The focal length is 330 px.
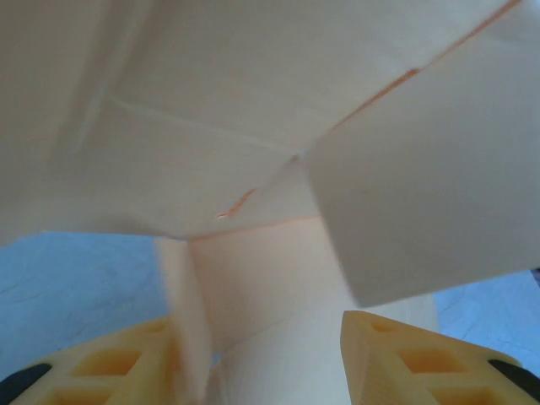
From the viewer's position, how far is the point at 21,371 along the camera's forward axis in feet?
0.20

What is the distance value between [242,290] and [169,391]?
10.9 cm

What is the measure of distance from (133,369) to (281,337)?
132 mm

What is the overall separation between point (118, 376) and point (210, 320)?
0.11 metres

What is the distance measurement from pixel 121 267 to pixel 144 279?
0.040 ft

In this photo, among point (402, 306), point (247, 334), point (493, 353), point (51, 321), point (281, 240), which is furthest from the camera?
point (402, 306)

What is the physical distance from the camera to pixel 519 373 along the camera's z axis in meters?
0.06

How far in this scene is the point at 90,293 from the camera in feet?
0.47

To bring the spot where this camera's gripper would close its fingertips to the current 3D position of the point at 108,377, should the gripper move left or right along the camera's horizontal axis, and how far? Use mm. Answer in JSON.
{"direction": "left", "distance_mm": 29}

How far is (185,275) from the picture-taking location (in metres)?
0.16

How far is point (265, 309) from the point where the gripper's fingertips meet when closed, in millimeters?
94

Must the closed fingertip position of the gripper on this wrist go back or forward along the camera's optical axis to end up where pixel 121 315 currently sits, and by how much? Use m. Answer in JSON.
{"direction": "forward", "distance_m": 0.053}

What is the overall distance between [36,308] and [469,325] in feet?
1.07

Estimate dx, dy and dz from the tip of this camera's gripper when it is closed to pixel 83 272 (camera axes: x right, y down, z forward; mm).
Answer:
(-80, -5, 52)

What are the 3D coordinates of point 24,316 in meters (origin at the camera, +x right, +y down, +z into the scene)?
(-0.093, 0.044, 0.127)

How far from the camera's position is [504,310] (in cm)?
34.0

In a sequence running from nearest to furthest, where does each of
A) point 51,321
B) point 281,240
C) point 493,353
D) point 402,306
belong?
1. point 493,353
2. point 51,321
3. point 281,240
4. point 402,306

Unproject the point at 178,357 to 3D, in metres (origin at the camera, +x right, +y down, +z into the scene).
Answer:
(-0.021, 0.036, 0.078)

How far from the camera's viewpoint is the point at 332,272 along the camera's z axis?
0.22 metres

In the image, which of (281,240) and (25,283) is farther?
(281,240)

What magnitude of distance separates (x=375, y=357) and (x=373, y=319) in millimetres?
16

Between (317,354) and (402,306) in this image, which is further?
(402,306)

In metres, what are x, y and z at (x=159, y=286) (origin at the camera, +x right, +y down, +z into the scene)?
(-0.051, 0.040, 0.160)

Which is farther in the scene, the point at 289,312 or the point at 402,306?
the point at 402,306

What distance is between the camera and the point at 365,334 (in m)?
0.07

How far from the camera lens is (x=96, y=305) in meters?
0.14

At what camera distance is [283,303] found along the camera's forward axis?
7.52 inches
